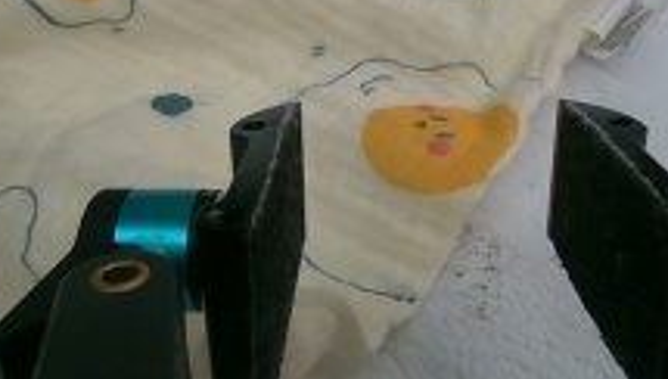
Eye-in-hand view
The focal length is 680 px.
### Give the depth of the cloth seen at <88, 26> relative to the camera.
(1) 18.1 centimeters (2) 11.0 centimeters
1

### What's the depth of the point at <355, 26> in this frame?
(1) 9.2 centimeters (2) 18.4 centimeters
2

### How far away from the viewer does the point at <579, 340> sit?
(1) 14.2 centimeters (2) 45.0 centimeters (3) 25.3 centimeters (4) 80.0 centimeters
1

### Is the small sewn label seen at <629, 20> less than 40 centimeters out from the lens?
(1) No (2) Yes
2

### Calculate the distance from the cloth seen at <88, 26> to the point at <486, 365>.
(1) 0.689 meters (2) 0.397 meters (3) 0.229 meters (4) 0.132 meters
4

